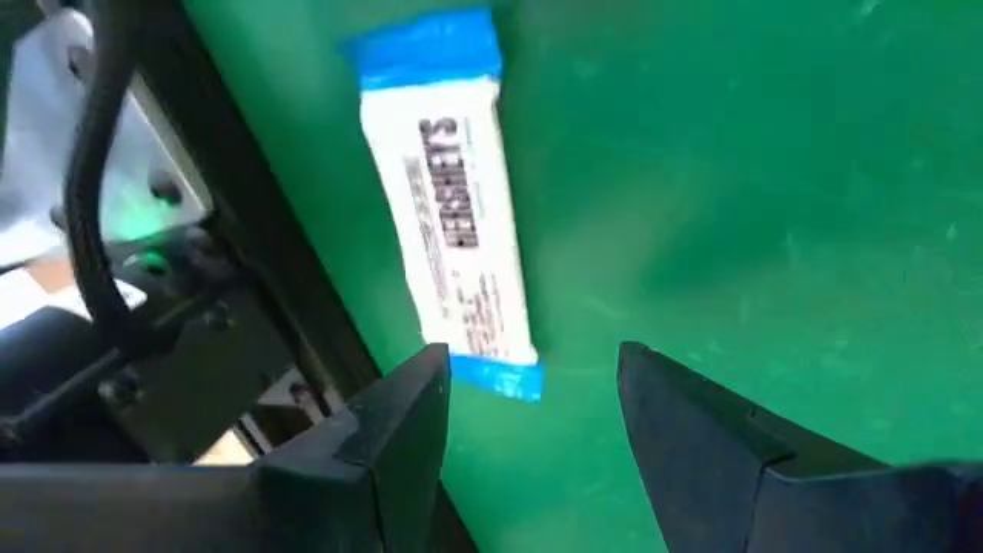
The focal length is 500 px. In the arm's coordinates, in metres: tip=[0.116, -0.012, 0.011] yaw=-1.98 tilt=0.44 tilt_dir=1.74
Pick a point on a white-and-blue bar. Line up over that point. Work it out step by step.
White-and-blue bar: at (449, 201)
Where the gripper would land: (569, 303)
Offset right in the picture ≈ -0.029 m
Offset up in the picture ≈ 0.028 m
Picture right, in the arm's axes = (cos(yaw), sin(yaw)) = (cos(-1.98), sin(-1.98)) = (-0.398, -0.917)
Picture up, in the arm's axes = (-sin(yaw), cos(yaw)) = (0.917, -0.398)
Move = offset right × picture right + offset up × picture up = -0.029 × (-0.398, -0.917) + 0.028 × (0.917, -0.398) = (0.037, 0.015) m
New position = tip + move = (0.116, -0.012) + (0.037, 0.015) = (0.153, 0.003) m
Length of the move = √(0.037² + 0.015²) = 0.040 m
Lined up before the move (within 0.02 m)? 0.040 ≥ 0.02, so no
